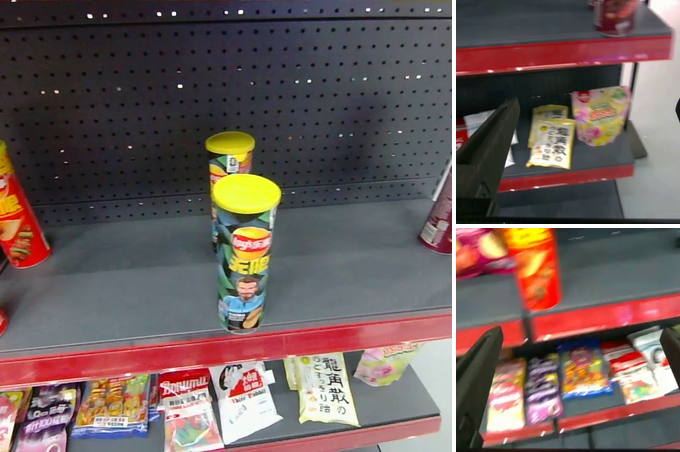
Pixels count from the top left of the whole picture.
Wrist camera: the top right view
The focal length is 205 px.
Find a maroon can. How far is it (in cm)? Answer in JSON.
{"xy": [616, 15], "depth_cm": 30.9}
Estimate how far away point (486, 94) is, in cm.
75.0
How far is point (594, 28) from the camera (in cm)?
34.4
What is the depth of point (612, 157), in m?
0.67
